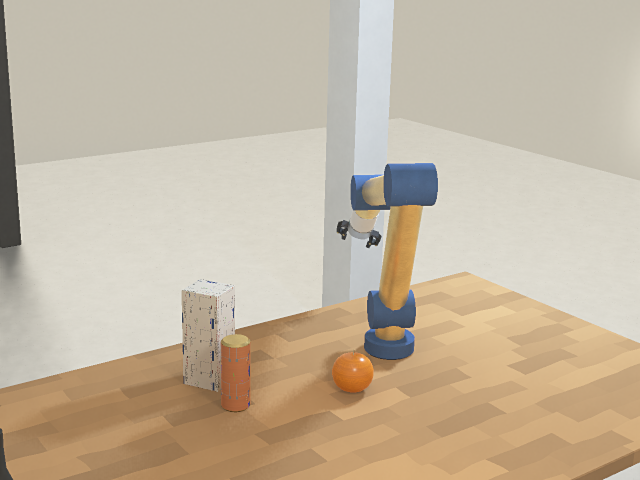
The box seen at (x=206, y=331) and the can seen at (x=235, y=373) sit about 0.4 feet from each other.
Pixel (x=252, y=146) and pixel (x=380, y=303) sit about 16.3 feet from each other.
Pixel (x=221, y=148) and pixel (x=602, y=392) sit about 16.8 feet from each other.
Pixel (x=227, y=380) and pixel (x=359, y=178) sit about 2.1 feet from each other.
The camera is separated from pixel (x=221, y=148) by 22.2 feet.
